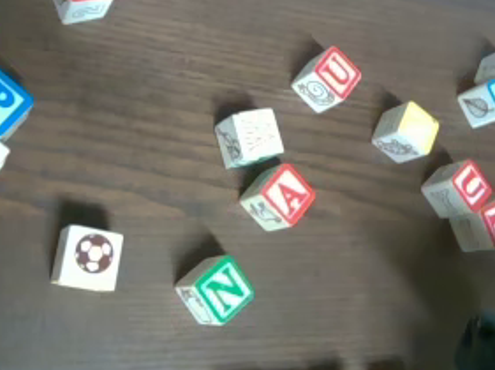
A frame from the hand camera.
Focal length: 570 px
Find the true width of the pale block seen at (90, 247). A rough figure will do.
33 mm
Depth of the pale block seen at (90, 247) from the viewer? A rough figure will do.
305 mm
